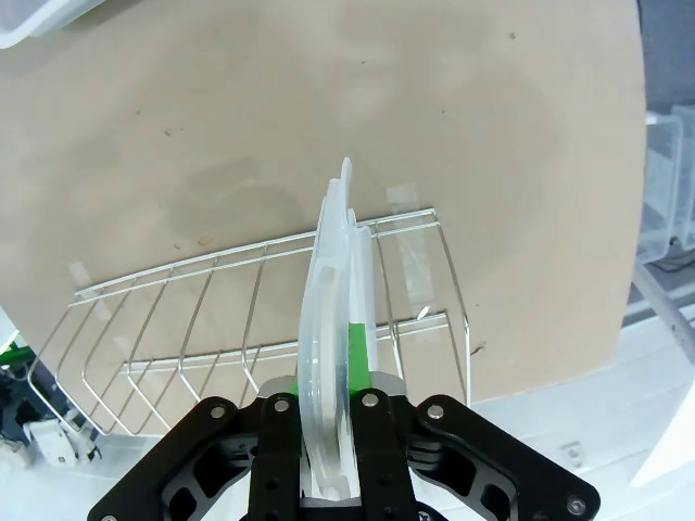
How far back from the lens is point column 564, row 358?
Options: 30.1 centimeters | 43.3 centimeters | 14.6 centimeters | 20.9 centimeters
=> 30.1 centimeters
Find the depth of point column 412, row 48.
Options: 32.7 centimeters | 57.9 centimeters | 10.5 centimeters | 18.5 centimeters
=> 18.5 centimeters
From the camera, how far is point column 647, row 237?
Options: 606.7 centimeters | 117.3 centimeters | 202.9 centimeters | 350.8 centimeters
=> 117.3 centimeters
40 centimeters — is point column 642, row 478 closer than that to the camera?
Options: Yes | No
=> No
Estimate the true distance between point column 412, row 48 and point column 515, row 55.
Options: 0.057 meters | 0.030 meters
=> 0.057 meters
